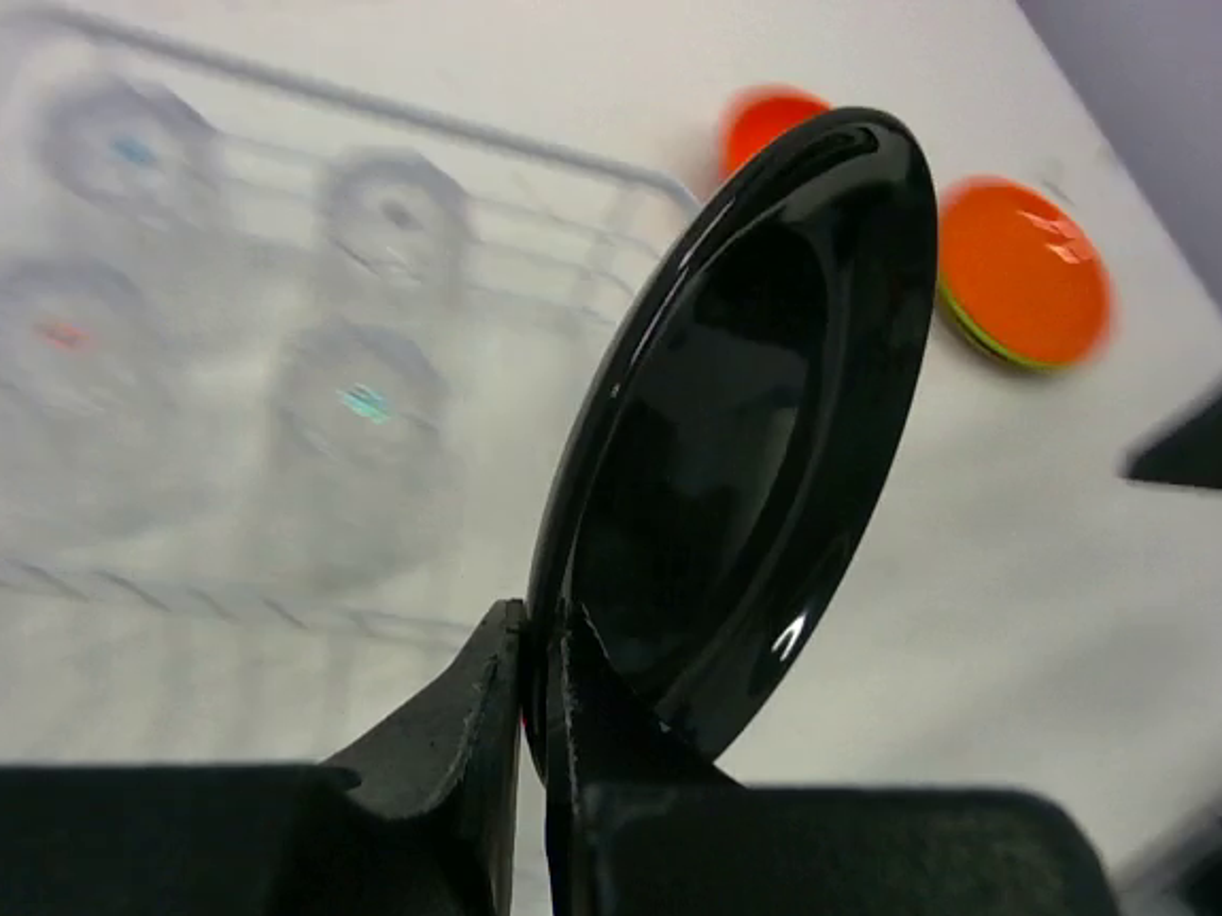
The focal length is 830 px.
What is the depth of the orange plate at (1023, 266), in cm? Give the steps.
True size ≈ 15.5 cm
Edges: (957, 192), (1089, 354)
Apparent size = √((1089 - 957)² + (354 - 192)²) = 209 px
Distance = focal length × true size / apparent size = 830 × 15.5 / 209 = 61.6 cm
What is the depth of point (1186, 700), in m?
0.565
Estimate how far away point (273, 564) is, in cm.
38.6
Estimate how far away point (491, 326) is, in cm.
47.2
